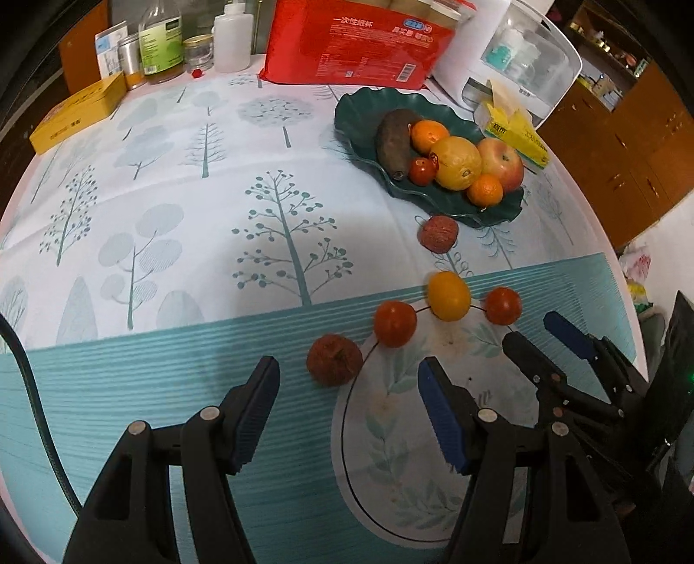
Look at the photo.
[request] Check this for me: is the brownish-red round fruit near column 333, row 361 wider than 0.5 inches? Return a boolean.
[reply] True
[request] Is the large yellow fruit near column 459, row 157 found to the left or right of the brownish-red round fruit near column 333, row 361 in this wrist-cam image?
[reply] Right.
[request] Ignoring left and right, is the brownish-red round fruit near column 333, row 361 up or down from the large yellow fruit near column 459, row 157 in the picture?
[reply] Down.
